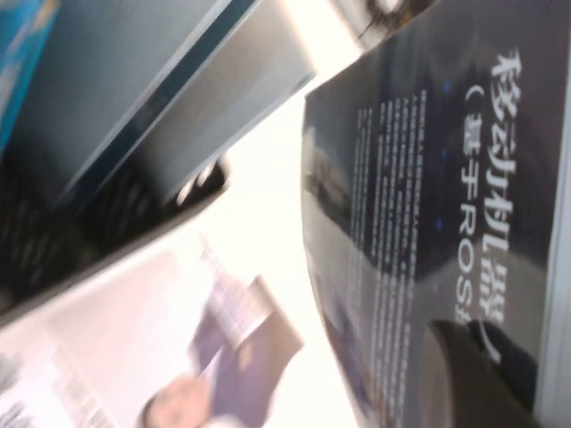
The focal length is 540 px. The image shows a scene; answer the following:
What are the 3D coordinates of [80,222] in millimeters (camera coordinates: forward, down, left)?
(459, -3, 170)

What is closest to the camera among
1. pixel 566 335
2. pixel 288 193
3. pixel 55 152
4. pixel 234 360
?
pixel 566 335

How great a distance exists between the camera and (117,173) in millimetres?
462

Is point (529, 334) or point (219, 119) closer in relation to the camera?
point (529, 334)

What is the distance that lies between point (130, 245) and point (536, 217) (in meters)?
0.426

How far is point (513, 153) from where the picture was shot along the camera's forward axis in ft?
0.317

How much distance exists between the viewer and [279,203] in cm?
70.2

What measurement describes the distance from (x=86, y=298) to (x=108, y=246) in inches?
1.84

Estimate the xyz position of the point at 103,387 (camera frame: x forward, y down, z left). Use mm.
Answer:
(423, 125, 138)

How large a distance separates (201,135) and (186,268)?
152mm

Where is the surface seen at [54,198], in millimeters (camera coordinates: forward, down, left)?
(399, -20, 166)

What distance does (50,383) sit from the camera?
1.308ft

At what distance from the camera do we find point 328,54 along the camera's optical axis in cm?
86.2

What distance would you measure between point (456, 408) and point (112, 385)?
1.302ft

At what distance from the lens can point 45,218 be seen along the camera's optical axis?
43.6 centimetres

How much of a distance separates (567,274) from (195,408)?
0.428 m

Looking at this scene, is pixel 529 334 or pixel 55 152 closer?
pixel 529 334

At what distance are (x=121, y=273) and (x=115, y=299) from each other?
0.083 feet

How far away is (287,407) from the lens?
529 millimetres

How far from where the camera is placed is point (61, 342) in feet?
1.368

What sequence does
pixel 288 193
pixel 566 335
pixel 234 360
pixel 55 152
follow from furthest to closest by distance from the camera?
pixel 288 193
pixel 234 360
pixel 55 152
pixel 566 335

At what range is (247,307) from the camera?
0.557 m
